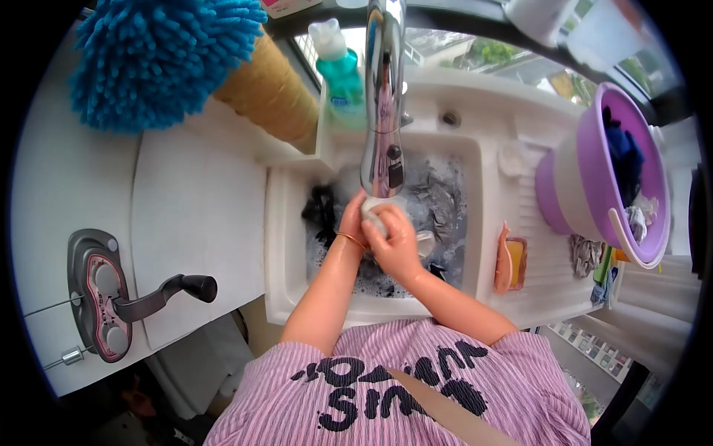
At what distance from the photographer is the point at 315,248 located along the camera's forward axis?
0.609 metres

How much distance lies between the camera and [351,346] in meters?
0.398

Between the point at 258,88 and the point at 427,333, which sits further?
the point at 427,333

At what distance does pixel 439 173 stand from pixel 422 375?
46.7 cm

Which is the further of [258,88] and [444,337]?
[444,337]

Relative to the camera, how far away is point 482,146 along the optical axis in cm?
45.9

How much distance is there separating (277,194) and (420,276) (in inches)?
14.65

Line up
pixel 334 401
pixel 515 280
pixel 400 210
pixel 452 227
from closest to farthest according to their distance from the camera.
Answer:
pixel 334 401
pixel 400 210
pixel 515 280
pixel 452 227

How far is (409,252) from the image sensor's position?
370 mm

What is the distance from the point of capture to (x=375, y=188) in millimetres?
253

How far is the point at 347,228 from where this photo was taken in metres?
0.465

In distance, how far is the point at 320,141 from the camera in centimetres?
44.4

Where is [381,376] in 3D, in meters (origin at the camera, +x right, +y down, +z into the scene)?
(0.025, 0.178, 0.222)

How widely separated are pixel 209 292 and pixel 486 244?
529mm

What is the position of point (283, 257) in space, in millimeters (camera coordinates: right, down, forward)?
(-183, 82, 520)

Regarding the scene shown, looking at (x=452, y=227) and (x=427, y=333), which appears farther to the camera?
(x=452, y=227)

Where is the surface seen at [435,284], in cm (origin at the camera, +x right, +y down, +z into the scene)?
(12.7, 10.4, 35.9)

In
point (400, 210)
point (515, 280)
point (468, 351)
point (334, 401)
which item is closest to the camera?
point (334, 401)

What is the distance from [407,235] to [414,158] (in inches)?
10.70

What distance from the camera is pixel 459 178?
55.1 cm

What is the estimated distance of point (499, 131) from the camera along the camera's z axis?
45.1 cm

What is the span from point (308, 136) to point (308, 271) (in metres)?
0.359

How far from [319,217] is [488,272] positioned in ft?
1.443
